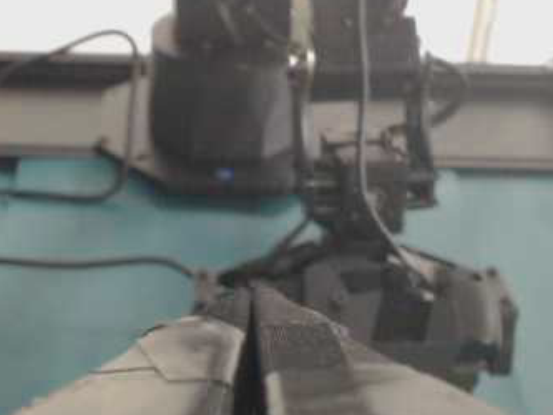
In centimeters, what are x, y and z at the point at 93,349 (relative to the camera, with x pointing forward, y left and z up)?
(61.8, 10.7, -8.3)

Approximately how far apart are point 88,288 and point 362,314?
266mm

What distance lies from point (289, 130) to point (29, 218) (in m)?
0.198

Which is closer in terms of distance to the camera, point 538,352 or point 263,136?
point 538,352

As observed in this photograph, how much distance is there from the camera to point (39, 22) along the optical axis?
1.415m

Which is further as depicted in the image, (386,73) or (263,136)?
(263,136)

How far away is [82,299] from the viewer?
2.156ft

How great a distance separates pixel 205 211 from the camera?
74.7cm

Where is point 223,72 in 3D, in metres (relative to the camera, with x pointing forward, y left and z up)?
(0.733, 0.037, 0.093)

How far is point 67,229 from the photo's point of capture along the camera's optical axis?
2.370ft

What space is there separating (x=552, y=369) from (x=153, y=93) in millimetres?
347

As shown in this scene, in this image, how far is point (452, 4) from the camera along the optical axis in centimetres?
141.7

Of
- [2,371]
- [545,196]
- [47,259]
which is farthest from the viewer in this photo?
[545,196]

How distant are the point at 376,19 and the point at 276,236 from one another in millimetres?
280

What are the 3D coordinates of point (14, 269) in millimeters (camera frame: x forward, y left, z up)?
(681, 170, -40)

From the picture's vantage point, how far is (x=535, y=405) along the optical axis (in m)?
0.589

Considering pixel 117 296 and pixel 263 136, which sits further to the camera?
pixel 263 136

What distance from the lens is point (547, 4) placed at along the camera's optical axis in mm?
1420

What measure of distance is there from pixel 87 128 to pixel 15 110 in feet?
0.219

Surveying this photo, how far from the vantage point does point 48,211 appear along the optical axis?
0.740 meters

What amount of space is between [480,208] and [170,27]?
0.259 meters

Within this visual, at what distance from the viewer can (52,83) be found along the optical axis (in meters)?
0.902

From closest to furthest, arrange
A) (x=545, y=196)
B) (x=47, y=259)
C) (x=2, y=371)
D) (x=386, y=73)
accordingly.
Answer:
1. (x=386, y=73)
2. (x=2, y=371)
3. (x=47, y=259)
4. (x=545, y=196)
